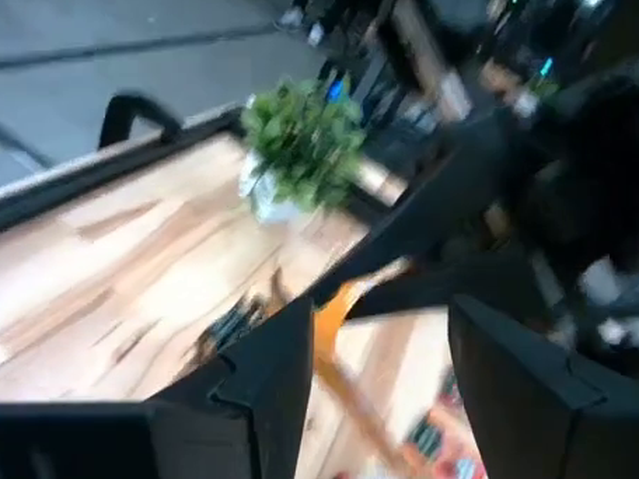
(1) what is distance of the point at (592, 202) to the camera
Give it in inches. A rough figure will do.
Solution: 5 inches
(2) Camera-to-point at (299, 282) range in inches? A rough figure will do.
Solution: 20 inches
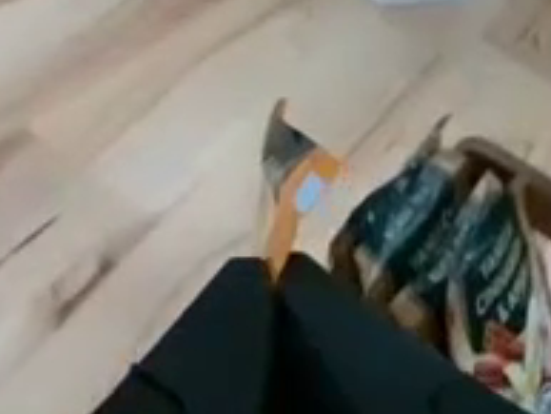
(3) what is distance of the point at (112, 18) to the camera
Give it in inches. A rough figure will do.
Solution: 13 inches
(4) Camera-to-point at (212, 167) range in inches? A rough figure will do.
Solution: 12 inches
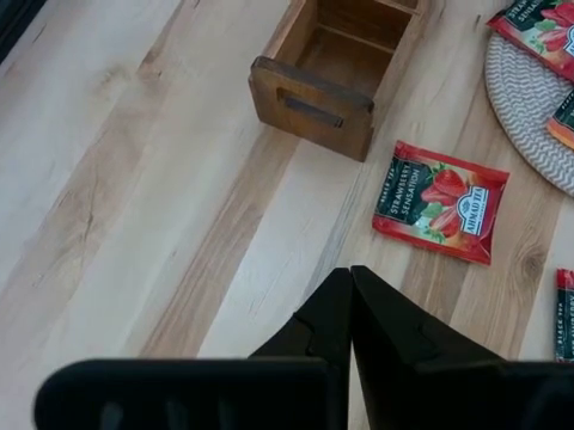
(5) what is distance of the point at (335, 223) to the camera
Give it in inches. A rough figure will do.
Solution: 10 inches
(6) Camera-to-point at (118, 114) range in inches? A rough figure will do.
Solution: 11 inches
